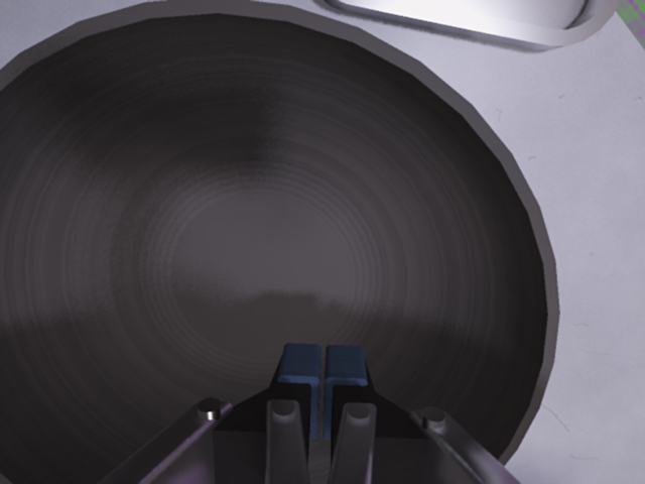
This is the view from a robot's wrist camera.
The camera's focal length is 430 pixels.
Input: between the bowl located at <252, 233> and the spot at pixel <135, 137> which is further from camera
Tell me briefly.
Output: The bowl located at <252, 233> is more distant.
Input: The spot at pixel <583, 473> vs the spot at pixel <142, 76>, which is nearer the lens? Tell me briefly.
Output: the spot at pixel <142, 76>
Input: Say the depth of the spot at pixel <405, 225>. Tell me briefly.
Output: 14 centimetres.
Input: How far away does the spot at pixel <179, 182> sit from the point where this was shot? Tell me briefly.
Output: It's roughly 15 centimetres from the lens.
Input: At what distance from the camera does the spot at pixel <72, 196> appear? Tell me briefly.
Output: Around 13 centimetres.
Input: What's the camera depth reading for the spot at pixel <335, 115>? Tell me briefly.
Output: It's about 12 centimetres away.
